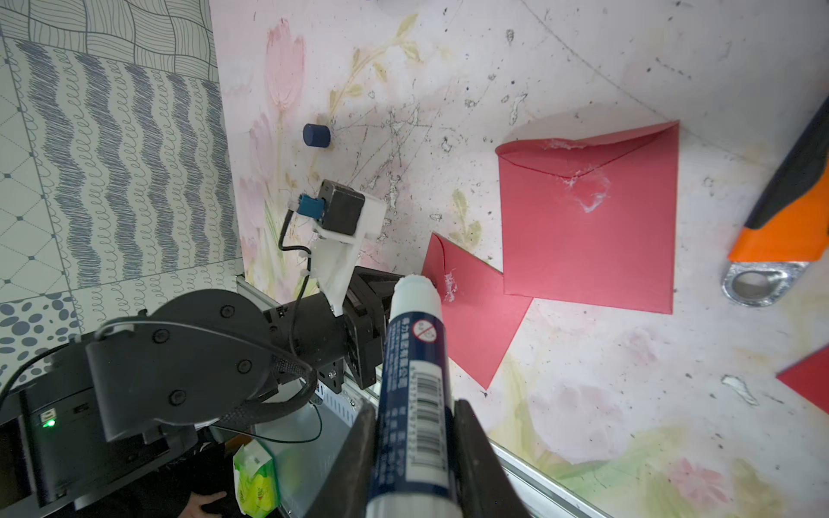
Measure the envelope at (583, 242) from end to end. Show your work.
Real span ≈ 10.8 cm
Opposite edges: (582, 302), (587, 138)
Span in the image = √((587 − 582)² + (302 − 138)²) = 164 px
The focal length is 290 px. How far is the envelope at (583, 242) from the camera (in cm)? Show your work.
Distance = focal length × real span / span in the image = 290 × 10.8 / 164 = 19.1 cm
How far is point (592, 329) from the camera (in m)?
0.215
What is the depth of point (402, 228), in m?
0.320
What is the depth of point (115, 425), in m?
0.122
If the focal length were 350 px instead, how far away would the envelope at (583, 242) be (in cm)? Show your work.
Distance = focal length × real span / span in the image = 350 × 10.8 / 164 = 23.0 cm
